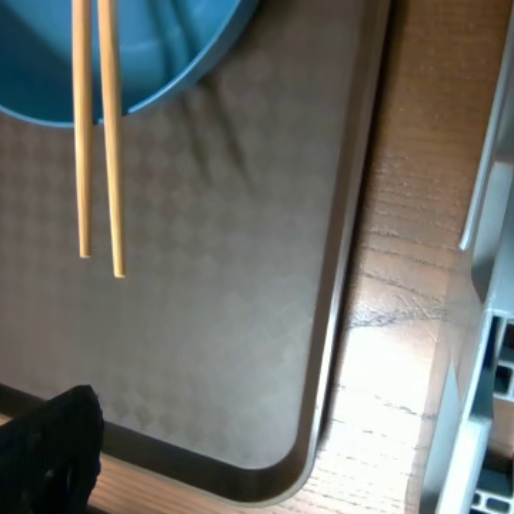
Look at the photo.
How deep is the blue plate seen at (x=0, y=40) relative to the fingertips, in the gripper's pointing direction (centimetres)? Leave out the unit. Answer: 19.2
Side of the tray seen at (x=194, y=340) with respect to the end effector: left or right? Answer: left
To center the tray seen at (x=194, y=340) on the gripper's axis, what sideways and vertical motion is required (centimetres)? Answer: left 7.0, then down 8.5
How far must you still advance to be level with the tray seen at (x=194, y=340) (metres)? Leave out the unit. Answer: 0.150
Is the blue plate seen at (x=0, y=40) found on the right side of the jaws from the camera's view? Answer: no
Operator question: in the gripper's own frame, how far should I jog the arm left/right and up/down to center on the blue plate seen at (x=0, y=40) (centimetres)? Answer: left 16.6, then up 7.3
